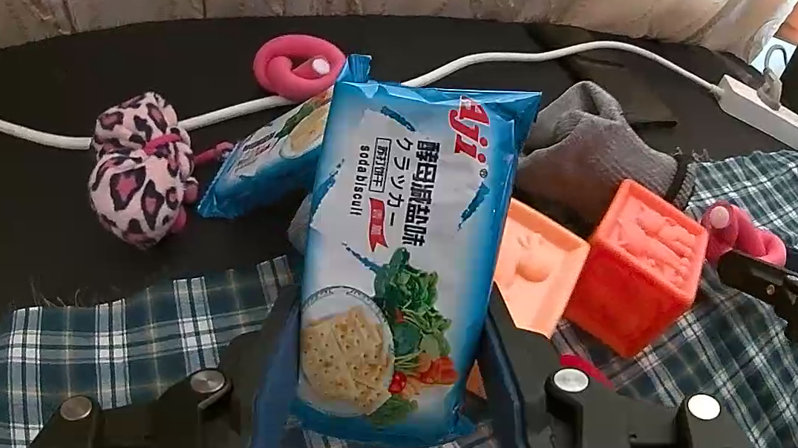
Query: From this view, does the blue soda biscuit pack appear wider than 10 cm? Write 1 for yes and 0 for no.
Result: 0
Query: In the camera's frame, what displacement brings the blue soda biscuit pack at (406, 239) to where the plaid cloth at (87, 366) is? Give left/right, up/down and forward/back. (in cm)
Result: Left 12.3 cm, down 6.1 cm, forward 4.0 cm
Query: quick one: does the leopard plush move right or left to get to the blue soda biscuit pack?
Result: Right
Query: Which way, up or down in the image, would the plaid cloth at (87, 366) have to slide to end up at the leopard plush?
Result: Up
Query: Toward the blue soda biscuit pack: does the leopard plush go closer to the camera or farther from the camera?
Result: Closer
